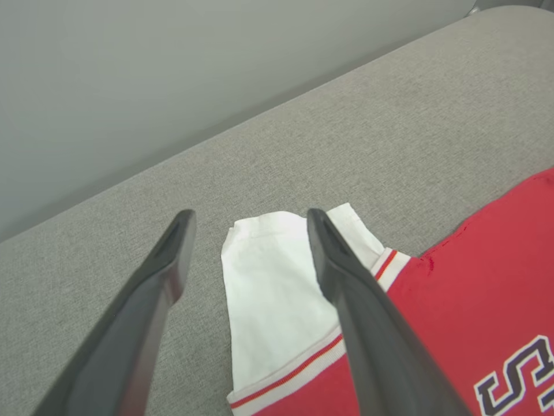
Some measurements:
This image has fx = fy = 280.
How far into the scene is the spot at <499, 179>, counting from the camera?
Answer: 28cm.
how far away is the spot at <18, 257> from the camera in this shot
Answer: 24cm.
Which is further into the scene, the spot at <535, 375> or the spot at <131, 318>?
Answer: The spot at <535, 375>.
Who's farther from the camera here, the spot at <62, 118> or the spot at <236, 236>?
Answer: The spot at <62, 118>.
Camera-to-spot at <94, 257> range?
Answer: 23cm.
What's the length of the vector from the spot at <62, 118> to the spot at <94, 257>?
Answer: 27cm.
